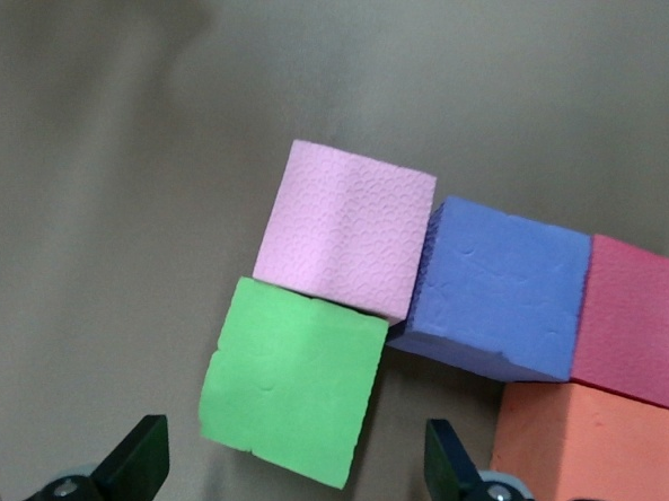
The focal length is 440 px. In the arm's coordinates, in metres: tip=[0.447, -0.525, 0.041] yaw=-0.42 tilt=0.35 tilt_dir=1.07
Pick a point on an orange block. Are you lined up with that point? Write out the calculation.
Orange block: pixel (575, 440)
Going straight down, the gripper lands at: (297, 441)
Gap right in the picture: about 0.101 m
Gap up in the picture: about 0.000 m
Picture right, in the arm's axes = (cos(yaw), sin(yaw)) = (cos(-0.42), sin(-0.42)) = (0.913, -0.408)
Picture up, in the arm's axes = (-sin(yaw), cos(yaw)) = (0.408, 0.913)
Move = gap right * picture right + gap up * picture up = 0.101 * (0.913, -0.408) + 0.000 * (0.408, 0.913) = (0.092, -0.041) m
Goal = tip + move = (0.447, -0.525) + (0.092, -0.041) = (0.539, -0.566) m
Distance to move = sqrt(0.092^2 + (-0.041)^2) = 0.101 m
Lined up (within 0.02 m)? 0.101 >= 0.02, so no
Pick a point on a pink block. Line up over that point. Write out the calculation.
Pink block: pixel (342, 242)
Going straight down, the gripper lands at: (297, 441)
Gap right in the picture: about 0.018 m
Gap up in the picture: about 0.074 m
Picture right, in the arm's axes = (cos(yaw), sin(yaw)) = (cos(-0.42), sin(-0.42)) = (0.913, -0.408)
Picture up, in the arm's axes = (-sin(yaw), cos(yaw)) = (0.408, 0.913)
Move = gap right * picture right + gap up * picture up = 0.018 * (0.913, -0.408) + 0.074 * (0.408, 0.913) = (0.047, 0.060) m
Goal = tip + move = (0.447, -0.525) + (0.047, 0.060) = (0.494, -0.465) m
Distance to move = sqrt(0.047^2 + 0.060^2) = 0.076 m
Lined up already (within 0.02 m)? 0.076 >= 0.02, so no
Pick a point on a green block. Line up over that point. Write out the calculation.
Green block: pixel (292, 369)
Going straight down, the gripper lands at: (297, 441)
Gap right in the picture: about -0.001 m
Gap up in the picture: about 0.026 m
Picture right, in the arm's axes = (cos(yaw), sin(yaw)) = (cos(-0.42), sin(-0.42)) = (0.913, -0.408)
Picture up, in the arm's axes = (-sin(yaw), cos(yaw)) = (0.408, 0.913)
Move = gap right * picture right + gap up * picture up = -0.001 * (0.913, -0.408) + 0.026 * (0.408, 0.913) = (0.010, 0.024) m
Goal = tip + move = (0.447, -0.525) + (0.010, 0.024) = (0.457, -0.501) m
Distance to move = sqrt(0.010^2 + 0.024^2) = 0.026 m
Lined up already (within 0.02 m)? 0.026 >= 0.02, so no
